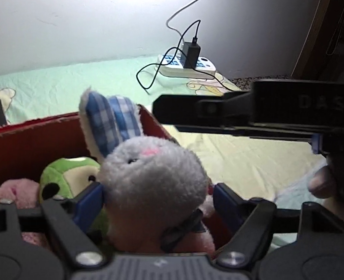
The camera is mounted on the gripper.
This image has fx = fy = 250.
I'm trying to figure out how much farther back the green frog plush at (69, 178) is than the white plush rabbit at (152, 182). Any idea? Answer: The green frog plush at (69, 178) is 6.9 cm farther back.
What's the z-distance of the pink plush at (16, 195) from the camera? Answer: About 19.2 cm.
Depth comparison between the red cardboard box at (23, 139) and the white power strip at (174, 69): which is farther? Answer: The white power strip is farther.
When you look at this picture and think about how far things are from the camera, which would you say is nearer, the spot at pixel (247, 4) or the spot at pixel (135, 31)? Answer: I'd say the spot at pixel (135, 31).
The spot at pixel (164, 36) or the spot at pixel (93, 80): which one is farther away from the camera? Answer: Farther: the spot at pixel (164, 36)
